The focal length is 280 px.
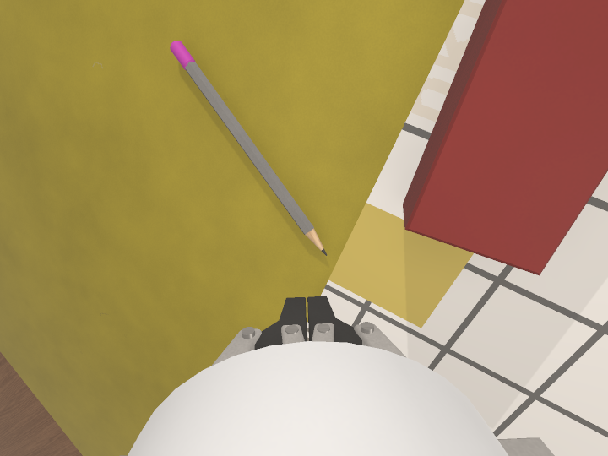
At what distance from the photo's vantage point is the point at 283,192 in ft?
0.509

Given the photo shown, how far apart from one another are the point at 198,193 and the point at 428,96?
0.463 feet

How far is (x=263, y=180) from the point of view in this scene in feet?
0.539

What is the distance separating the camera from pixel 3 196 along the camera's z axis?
0.245m

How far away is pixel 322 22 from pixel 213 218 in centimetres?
12.5

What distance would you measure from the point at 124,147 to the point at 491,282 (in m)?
0.236

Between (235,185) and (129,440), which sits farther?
(129,440)

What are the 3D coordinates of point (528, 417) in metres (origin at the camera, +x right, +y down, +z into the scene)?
(0.123, 0.104, 0.152)

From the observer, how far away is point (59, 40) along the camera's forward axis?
0.597ft

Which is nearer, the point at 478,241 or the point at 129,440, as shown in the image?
the point at 478,241

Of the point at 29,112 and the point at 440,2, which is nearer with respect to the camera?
the point at 440,2

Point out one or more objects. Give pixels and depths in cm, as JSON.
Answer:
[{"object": "pencil", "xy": [245, 141], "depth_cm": 15.4}, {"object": "block", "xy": [518, 133], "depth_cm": 8.0}]

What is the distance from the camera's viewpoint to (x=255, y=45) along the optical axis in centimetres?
14.5

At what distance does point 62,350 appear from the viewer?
0.929 feet

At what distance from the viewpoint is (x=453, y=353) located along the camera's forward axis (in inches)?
6.12

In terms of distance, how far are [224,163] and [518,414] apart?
0.220 metres

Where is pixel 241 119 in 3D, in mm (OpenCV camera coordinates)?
(-35, -62, 158)

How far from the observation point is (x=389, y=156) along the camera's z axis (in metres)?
0.138
